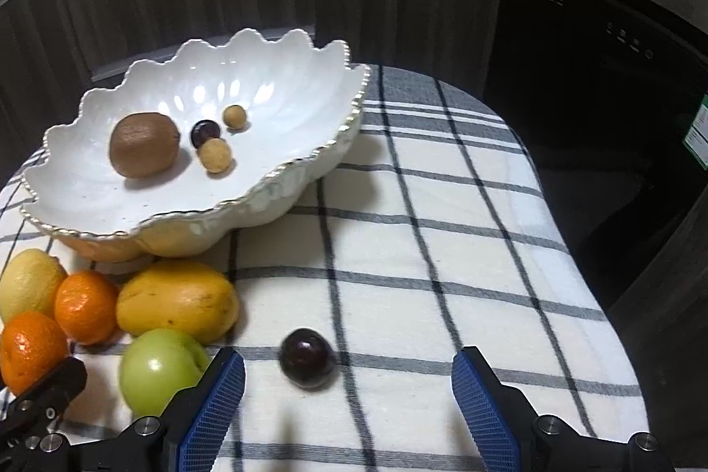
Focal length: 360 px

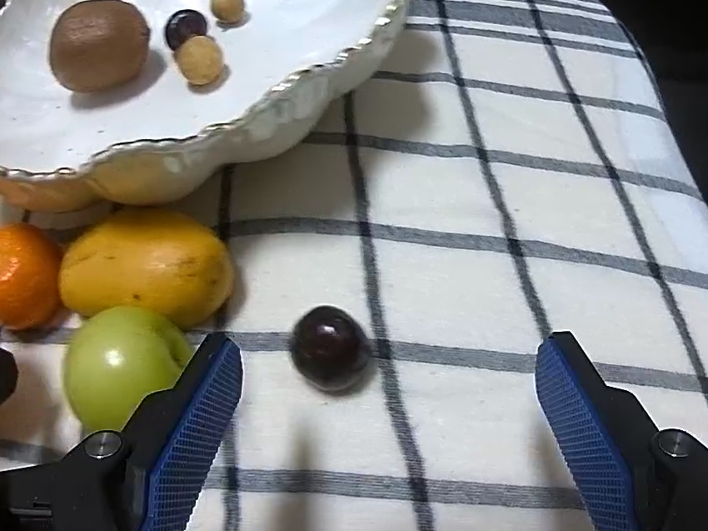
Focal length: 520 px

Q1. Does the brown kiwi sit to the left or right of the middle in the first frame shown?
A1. left

